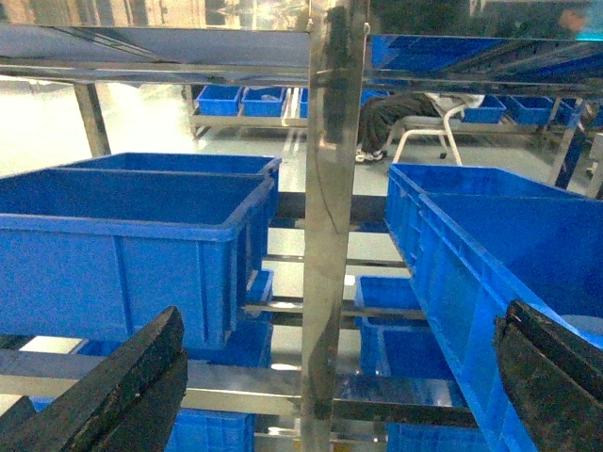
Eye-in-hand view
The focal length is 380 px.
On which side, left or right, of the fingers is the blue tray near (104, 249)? left
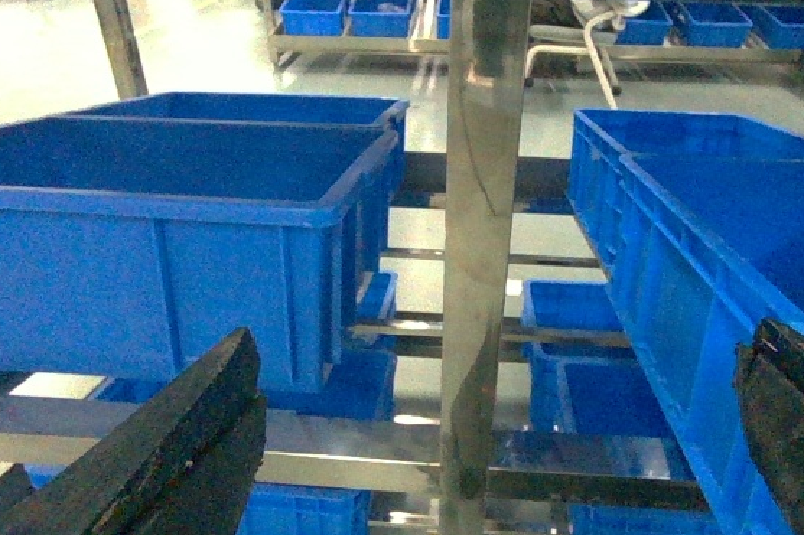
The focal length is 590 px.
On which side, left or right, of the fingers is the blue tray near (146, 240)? left
